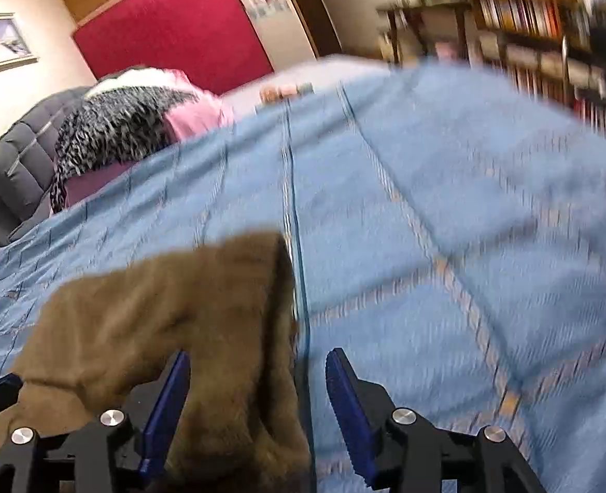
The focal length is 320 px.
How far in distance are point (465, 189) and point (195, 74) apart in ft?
11.545

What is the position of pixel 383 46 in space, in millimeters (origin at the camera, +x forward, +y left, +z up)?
(3149, -1025, 2343)

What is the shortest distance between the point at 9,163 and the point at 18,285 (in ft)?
3.532

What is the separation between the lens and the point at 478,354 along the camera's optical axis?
0.580 ft

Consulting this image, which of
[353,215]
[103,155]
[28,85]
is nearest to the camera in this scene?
[353,215]

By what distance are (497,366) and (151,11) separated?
392.7cm

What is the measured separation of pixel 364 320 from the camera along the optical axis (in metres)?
0.235

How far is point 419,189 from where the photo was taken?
1.148 feet

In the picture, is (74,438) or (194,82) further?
(194,82)

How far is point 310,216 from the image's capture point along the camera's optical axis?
1.261 ft

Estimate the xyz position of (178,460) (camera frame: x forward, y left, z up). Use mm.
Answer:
(118, 56, -101)

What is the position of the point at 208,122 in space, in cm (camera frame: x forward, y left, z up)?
(131.3, 40.2, 56.1)

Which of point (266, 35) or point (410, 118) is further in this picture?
point (266, 35)

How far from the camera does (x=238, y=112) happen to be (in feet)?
5.809

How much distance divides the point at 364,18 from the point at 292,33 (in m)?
1.301

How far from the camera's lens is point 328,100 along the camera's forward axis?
646 millimetres

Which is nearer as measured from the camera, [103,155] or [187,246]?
[187,246]

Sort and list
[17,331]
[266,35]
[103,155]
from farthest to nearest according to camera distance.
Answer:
[266,35] > [103,155] > [17,331]

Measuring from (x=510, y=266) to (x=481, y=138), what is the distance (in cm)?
25.4

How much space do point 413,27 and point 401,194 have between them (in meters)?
3.545

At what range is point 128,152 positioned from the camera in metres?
1.014

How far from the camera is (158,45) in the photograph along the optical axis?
108.44 inches

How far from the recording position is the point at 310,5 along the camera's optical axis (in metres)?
4.676
